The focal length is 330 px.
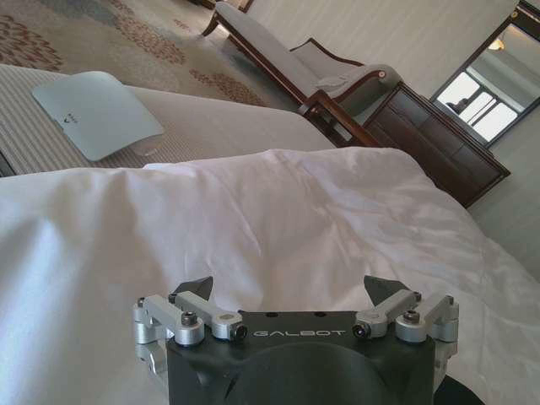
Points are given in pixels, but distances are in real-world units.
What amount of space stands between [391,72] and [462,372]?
2648 millimetres

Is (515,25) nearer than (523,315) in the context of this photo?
No

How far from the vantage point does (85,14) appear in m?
2.010

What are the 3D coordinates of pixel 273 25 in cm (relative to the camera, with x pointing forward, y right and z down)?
(366.1, 1.9, -200.4)

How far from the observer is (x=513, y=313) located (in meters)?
0.776

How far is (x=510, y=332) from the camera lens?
65.5 cm

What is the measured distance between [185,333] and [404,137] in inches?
119.29

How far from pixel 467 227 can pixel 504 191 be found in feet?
7.486

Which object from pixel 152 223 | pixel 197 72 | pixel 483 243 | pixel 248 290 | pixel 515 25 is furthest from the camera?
pixel 515 25

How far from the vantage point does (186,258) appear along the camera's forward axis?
279mm

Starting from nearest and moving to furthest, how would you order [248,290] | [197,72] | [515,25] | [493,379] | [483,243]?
[248,290], [493,379], [483,243], [197,72], [515,25]

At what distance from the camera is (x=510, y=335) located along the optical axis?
2.106ft

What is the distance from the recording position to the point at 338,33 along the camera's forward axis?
3.355 m

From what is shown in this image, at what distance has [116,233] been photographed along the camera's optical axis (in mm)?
240

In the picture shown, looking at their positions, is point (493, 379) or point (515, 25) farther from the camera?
point (515, 25)

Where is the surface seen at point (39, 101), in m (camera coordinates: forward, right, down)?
(0.569, -0.402, -0.182)

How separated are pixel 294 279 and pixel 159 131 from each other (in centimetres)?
40.3

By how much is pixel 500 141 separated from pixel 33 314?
3.485m

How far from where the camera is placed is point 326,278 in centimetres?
41.2

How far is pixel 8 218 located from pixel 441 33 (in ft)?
11.691

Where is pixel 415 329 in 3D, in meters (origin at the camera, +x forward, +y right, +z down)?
(0.125, 0.054, 0.046)

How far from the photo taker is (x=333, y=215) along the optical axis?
59.2 centimetres

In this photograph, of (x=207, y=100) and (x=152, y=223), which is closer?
(x=152, y=223)
